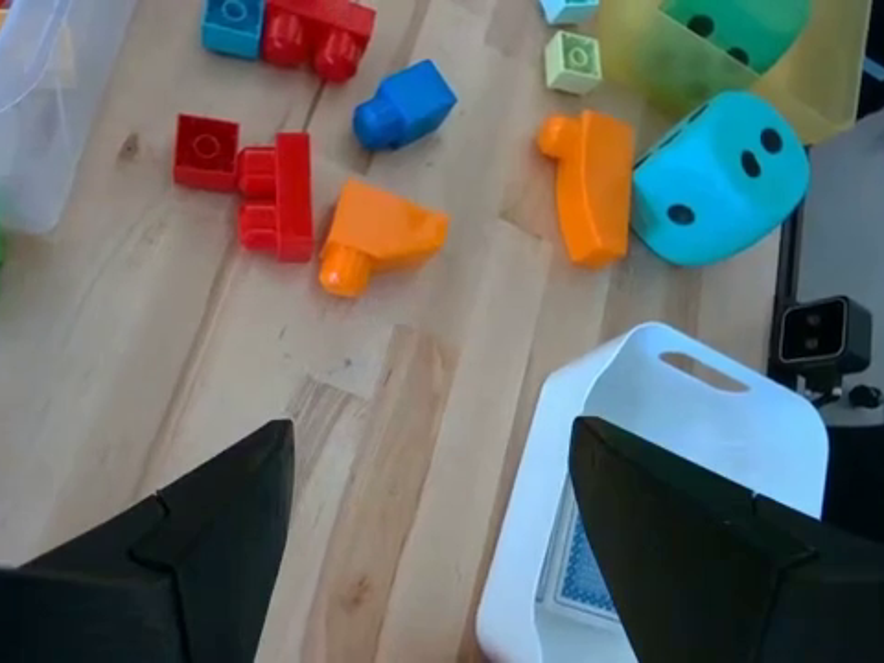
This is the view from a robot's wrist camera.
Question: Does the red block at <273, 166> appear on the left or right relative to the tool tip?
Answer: It's left for the red block at <273, 166>.

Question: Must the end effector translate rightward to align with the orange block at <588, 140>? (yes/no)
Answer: yes

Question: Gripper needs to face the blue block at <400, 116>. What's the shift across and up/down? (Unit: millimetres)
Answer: 1 mm left and 58 mm up in the end effector's frame.

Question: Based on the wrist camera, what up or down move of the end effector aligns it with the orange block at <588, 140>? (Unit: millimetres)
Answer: Target offset 44 mm up.

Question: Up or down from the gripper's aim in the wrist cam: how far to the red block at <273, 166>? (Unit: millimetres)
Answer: Go 32 mm up.

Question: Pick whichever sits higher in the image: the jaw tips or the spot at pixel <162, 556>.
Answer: In the image, the jaw tips appear higher than the spot at pixel <162, 556>.

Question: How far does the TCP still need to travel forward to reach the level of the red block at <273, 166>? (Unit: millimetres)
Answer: Approximately 235 mm.

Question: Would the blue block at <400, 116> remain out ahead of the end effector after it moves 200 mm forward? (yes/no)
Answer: yes

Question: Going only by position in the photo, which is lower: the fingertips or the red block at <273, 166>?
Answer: The fingertips are lower in the photo.

